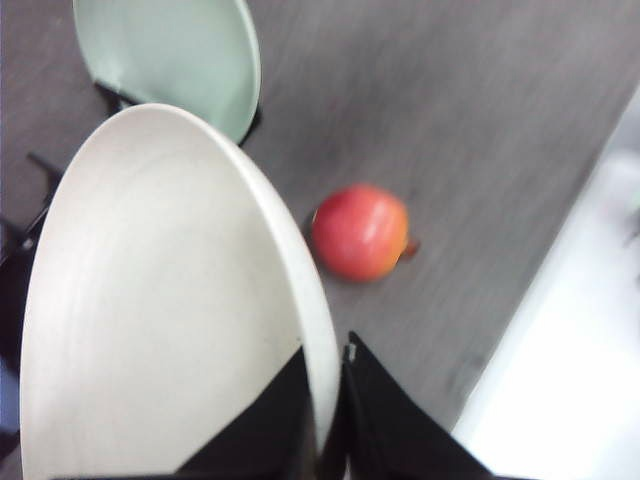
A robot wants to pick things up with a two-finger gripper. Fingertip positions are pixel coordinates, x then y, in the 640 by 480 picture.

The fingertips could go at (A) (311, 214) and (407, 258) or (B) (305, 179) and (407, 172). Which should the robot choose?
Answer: A

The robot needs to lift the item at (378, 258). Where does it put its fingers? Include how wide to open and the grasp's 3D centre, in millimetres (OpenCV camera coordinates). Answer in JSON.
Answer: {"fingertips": [[305, 235], [413, 234]], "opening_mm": 90, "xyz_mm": [22, -4, 381]}

